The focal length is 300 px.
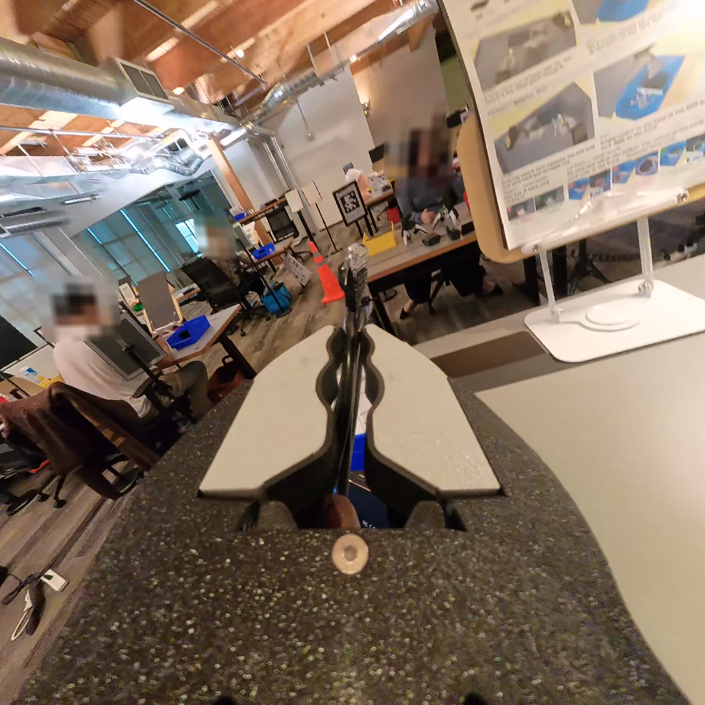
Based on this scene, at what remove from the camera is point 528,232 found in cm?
48.7

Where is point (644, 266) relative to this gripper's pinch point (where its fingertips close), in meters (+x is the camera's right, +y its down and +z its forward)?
(0.490, -0.133, 0.352)

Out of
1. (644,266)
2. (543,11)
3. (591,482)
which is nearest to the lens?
(591,482)

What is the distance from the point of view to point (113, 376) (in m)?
1.773

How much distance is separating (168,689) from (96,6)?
526.9 centimetres

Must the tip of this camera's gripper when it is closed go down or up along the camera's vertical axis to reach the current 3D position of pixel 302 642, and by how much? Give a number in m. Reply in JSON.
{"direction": "down", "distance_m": 0.050}

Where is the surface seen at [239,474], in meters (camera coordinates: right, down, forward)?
(-0.025, 0.027, 0.066)

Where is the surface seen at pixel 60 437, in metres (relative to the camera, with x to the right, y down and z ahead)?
(-1.534, 0.446, 1.552)

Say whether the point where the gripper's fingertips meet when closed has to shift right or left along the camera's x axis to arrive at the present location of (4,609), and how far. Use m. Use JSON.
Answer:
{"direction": "left", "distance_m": 2.065}

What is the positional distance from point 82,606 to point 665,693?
0.085 metres

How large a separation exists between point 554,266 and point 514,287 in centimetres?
30.7

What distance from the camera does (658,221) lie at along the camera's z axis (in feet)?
7.144

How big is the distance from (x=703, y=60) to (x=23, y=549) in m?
3.831

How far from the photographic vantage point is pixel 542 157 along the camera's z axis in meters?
0.445

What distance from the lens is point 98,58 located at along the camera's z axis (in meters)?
3.337

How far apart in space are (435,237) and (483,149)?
124.4cm

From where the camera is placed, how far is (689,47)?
1.233 ft

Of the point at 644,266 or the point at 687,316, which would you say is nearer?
the point at 687,316

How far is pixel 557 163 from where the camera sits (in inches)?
17.50

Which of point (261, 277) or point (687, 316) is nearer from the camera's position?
point (687, 316)

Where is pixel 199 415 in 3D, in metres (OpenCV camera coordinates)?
(-1.167, 0.484, 2.263)

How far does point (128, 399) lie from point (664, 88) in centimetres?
240.7

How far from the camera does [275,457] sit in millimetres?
70

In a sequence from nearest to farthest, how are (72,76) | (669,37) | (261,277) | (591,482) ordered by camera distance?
(591,482), (669,37), (72,76), (261,277)

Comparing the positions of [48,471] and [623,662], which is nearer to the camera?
[623,662]

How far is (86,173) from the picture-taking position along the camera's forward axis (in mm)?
4915

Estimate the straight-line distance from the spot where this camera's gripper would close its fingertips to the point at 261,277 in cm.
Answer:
433.0
